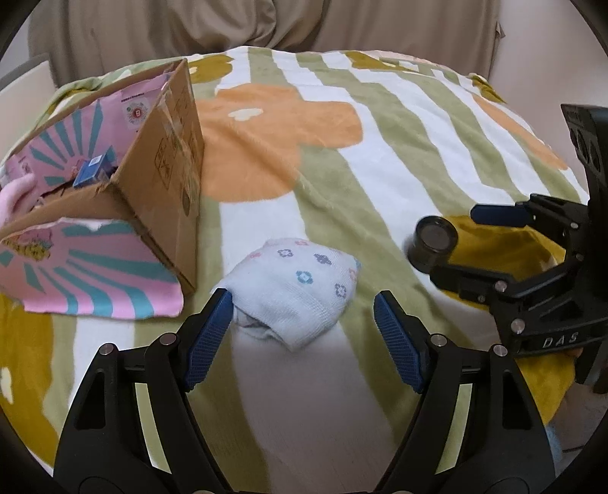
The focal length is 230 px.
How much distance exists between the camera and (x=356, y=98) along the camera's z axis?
0.278m

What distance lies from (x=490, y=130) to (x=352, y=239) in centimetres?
32.9

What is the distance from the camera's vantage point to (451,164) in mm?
235

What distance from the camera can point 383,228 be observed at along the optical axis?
17.1 cm

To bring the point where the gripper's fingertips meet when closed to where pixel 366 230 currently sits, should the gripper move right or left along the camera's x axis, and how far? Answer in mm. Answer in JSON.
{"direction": "right", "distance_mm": 47}

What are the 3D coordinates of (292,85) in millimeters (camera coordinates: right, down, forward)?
(-17, -246, 334)

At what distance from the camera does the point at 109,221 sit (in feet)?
0.231

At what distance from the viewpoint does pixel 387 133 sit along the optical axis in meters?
0.244

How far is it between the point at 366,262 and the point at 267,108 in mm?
218

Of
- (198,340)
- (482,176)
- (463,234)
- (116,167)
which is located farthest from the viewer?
(482,176)

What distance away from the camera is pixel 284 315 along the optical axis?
3.72 inches

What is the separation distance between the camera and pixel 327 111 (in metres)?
0.256

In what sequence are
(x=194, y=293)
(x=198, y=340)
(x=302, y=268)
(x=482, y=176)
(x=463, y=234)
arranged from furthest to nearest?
(x=482, y=176), (x=463, y=234), (x=194, y=293), (x=302, y=268), (x=198, y=340)

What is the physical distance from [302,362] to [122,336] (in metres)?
0.122

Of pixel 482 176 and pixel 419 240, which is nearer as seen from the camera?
pixel 419 240

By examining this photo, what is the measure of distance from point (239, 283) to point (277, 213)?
82 mm

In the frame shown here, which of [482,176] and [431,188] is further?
[482,176]

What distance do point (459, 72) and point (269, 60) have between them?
1028 millimetres

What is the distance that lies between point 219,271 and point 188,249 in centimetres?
2.5

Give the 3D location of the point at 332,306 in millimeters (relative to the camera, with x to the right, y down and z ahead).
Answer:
(14, 33, 102)

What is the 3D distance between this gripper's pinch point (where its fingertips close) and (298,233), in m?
0.048

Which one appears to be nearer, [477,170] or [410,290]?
[410,290]

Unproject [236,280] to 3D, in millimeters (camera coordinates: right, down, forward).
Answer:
(-30, 22, 102)

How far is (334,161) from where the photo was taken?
0.211 m

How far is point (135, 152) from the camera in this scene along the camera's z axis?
3.07 inches

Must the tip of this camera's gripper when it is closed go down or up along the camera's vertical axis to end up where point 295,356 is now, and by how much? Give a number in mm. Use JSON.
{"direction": "down", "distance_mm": 31}

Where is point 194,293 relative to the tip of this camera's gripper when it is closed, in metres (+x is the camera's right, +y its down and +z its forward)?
(-0.068, 0.003, 0.003)
